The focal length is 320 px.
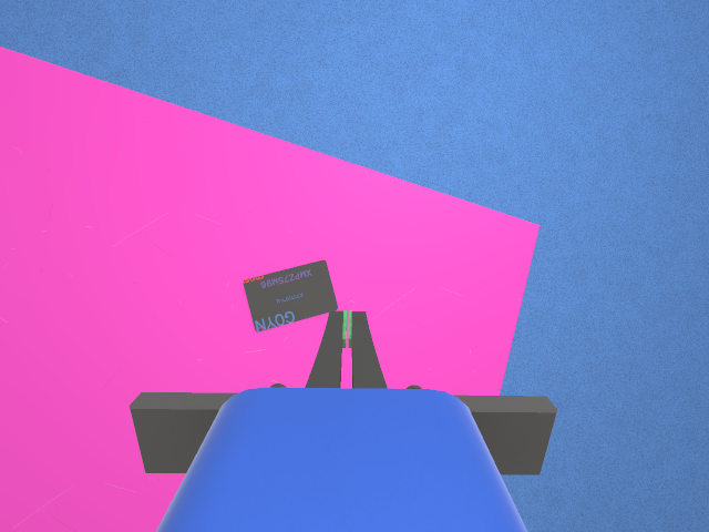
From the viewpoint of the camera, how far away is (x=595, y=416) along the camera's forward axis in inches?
45.09

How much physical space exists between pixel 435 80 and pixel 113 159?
3.661 feet

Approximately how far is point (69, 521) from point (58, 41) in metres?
1.318

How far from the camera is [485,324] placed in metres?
0.354

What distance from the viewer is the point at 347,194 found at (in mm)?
342

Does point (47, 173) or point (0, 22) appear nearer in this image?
point (47, 173)

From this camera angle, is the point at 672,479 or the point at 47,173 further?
the point at 672,479

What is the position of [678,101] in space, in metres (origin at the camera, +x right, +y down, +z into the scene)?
(1.265, -0.642, 1.258)

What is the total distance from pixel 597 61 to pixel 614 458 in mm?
1460

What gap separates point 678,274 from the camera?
3.997 ft

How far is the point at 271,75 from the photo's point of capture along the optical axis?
106.2 cm

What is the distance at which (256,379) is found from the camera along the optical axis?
0.321 m

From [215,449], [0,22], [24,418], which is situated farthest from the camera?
[0,22]

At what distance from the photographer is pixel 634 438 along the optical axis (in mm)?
1160

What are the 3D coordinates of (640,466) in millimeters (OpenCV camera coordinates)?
(1029, 718, 1158)

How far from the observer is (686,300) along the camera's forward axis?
3.991 feet

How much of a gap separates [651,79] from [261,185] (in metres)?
1.675
